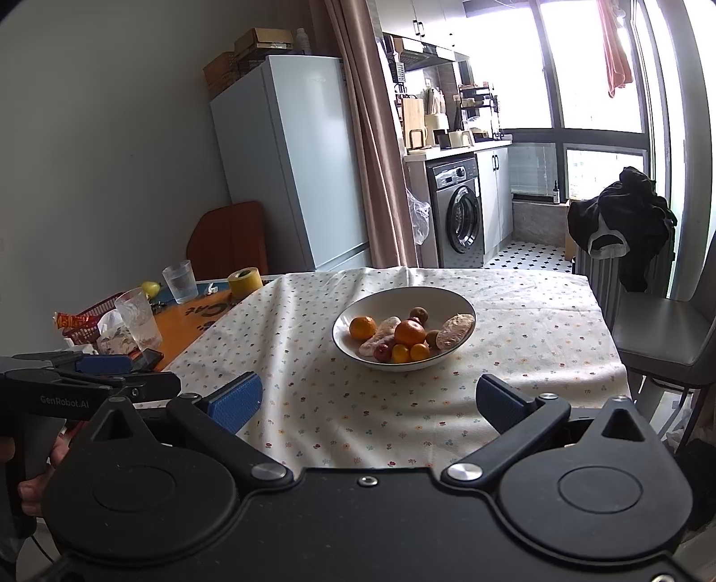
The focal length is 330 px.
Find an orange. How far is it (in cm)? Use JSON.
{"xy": [364, 326], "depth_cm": 48.9}
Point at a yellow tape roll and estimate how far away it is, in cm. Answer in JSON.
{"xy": [245, 281], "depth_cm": 75.3}
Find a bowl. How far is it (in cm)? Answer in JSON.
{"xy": [443, 304], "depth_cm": 52.2}
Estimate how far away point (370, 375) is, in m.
0.439
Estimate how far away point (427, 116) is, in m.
2.094
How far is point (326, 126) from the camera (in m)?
1.224
